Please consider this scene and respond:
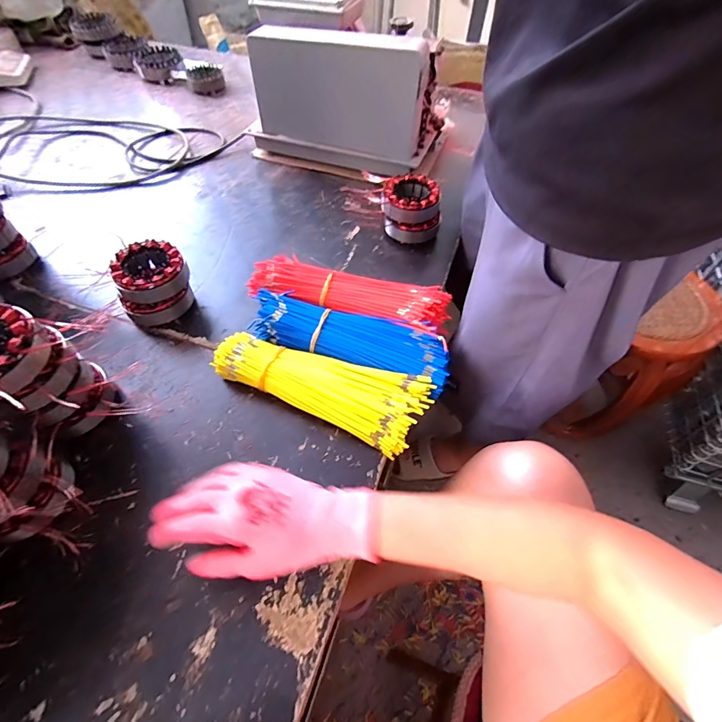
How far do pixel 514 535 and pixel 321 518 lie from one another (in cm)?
15.1

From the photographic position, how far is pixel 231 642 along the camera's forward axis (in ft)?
1.073

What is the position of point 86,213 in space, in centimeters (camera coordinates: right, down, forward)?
(-47.3, -25.4, 66.7)

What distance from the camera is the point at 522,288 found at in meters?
0.361

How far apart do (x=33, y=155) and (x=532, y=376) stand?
1010 millimetres

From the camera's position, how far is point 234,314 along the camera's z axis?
538 mm

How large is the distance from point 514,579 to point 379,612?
0.628 metres

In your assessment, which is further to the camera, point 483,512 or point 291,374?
point 291,374

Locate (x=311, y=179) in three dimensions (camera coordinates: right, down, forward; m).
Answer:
(-0.094, -0.340, 0.727)

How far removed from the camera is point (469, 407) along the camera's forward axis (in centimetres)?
54.9

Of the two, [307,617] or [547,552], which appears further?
[307,617]

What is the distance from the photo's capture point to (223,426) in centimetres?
44.3

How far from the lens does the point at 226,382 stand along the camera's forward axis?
47.4 centimetres

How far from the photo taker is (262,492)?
315 mm

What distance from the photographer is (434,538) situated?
30.9cm

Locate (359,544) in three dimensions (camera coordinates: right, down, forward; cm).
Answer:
(-0.1, 14.4, 30.3)

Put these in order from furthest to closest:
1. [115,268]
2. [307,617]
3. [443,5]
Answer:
[443,5]
[115,268]
[307,617]

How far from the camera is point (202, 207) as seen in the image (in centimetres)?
67.1

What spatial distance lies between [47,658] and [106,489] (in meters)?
0.141

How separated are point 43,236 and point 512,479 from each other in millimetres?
780

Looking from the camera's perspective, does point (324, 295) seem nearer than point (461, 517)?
No

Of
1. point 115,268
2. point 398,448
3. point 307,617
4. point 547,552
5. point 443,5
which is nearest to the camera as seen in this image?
point 547,552

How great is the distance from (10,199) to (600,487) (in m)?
1.394
